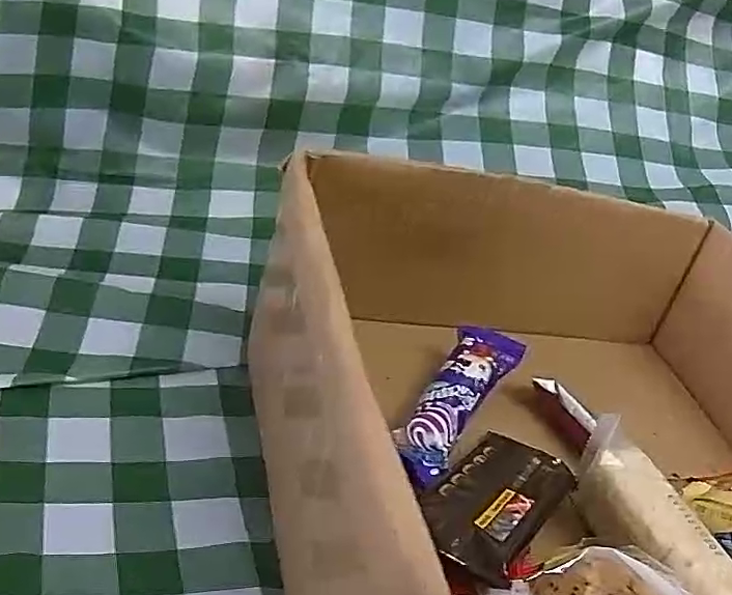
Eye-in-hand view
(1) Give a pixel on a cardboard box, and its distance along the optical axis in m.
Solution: (354, 517), 0.221 metres
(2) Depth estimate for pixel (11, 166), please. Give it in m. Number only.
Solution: 0.563
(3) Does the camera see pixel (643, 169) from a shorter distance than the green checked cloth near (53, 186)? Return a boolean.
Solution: false
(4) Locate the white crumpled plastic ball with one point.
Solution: no white crumpled plastic ball in this image
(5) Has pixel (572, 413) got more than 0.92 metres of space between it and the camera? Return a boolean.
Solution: false
